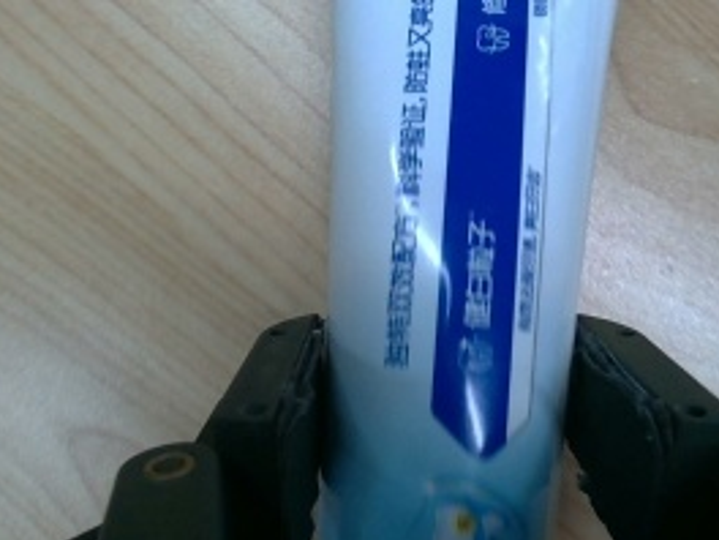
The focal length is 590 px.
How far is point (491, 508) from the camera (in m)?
0.07
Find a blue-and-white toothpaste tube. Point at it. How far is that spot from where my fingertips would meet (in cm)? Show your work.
Where the fingertips would meet: at (440, 361), depth ~ 11.2 cm
Blue-and-white toothpaste tube: at (469, 75), depth ~ 7.2 cm
Ahead = object depth - fingertip depth = 7.2 - 11.2 = -4.0 cm
Right of the fingertips ~ 0.0 cm
Down from the fingertips ~ -3.7 cm
Straight-line distance = sqrt(ahead**2 + right**2 + down**2) = sqrt((-4.0)**2 + 0.0**2 + (-3.7)**2) = 5.4 cm
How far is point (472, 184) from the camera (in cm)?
7.2
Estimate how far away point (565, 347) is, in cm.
8.0
